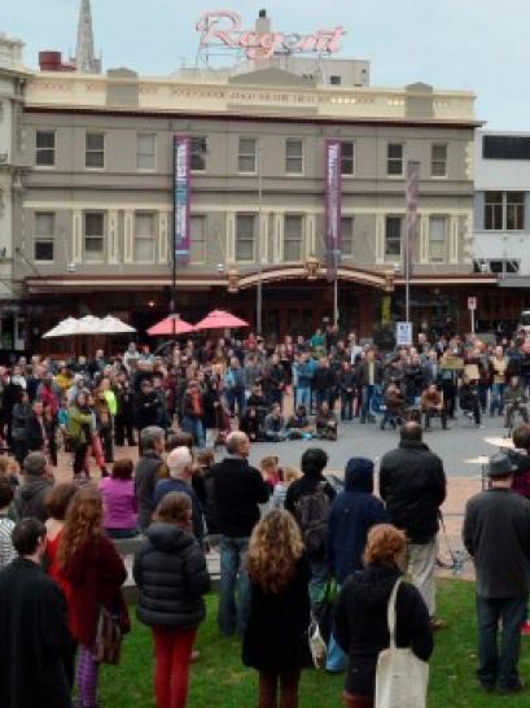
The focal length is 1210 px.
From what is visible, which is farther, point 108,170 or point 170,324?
point 108,170

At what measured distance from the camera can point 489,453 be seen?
23.3 meters

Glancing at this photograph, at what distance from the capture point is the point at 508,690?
9.24 meters

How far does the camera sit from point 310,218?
46554 millimetres

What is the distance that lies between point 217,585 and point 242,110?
35032 mm

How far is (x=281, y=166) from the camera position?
1827 inches

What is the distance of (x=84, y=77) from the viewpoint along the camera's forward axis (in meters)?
44.2

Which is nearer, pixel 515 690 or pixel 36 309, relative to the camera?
pixel 515 690

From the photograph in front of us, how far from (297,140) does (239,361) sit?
1846cm

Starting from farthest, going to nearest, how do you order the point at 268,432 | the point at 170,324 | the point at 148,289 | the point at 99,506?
the point at 148,289
the point at 170,324
the point at 268,432
the point at 99,506

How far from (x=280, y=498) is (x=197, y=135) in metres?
35.8

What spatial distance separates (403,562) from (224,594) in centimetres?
403

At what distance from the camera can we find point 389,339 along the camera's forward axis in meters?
43.8

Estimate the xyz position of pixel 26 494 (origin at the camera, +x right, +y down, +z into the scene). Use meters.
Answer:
(-1.99, 1.18, 10.12)

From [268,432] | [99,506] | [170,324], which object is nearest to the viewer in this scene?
[99,506]

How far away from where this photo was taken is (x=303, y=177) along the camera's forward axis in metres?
46.5

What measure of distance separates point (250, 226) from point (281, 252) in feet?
5.07

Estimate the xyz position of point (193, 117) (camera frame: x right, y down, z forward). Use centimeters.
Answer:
(-267, -885, 4540)

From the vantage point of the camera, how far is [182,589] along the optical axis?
27.6ft

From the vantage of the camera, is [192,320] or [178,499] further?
[192,320]

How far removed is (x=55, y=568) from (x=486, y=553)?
3.19 metres

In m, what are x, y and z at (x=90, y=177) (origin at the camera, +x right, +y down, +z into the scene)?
(-6.41, -6.48, 44.48)

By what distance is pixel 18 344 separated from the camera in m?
43.1
